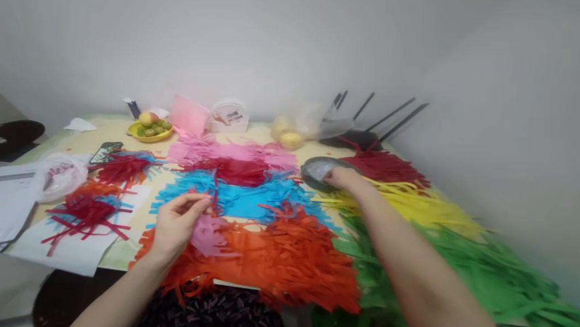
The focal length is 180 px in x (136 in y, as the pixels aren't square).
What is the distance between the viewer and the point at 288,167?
26.14 inches

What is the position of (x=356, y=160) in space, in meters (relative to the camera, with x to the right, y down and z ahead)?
(0.216, -0.015, 0.809)

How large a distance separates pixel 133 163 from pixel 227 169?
311 millimetres

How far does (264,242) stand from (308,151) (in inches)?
20.60

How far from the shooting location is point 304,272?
400 millimetres

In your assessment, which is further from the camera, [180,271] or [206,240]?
[180,271]

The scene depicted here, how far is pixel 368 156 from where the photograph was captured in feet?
2.825

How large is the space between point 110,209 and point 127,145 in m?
0.384

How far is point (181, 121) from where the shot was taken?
65.2cm

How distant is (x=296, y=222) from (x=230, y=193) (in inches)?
7.41

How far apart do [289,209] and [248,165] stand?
0.221m

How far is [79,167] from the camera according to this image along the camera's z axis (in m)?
0.318

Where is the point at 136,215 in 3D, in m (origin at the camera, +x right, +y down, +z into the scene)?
(-0.376, 0.187, 0.352)

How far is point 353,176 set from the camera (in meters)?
0.522

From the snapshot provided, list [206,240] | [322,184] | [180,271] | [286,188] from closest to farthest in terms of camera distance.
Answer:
1. [206,240]
2. [180,271]
3. [286,188]
4. [322,184]

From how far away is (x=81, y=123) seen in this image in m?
0.503

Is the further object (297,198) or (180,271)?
(297,198)

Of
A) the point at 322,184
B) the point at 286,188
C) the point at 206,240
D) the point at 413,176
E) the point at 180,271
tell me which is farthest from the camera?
the point at 413,176

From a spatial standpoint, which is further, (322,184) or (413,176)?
(413,176)

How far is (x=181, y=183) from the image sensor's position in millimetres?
453

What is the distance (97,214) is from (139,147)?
15.24 inches

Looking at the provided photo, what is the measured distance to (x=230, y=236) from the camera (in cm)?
40.9

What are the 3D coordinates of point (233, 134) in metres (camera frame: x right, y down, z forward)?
(-0.231, -0.173, 0.754)
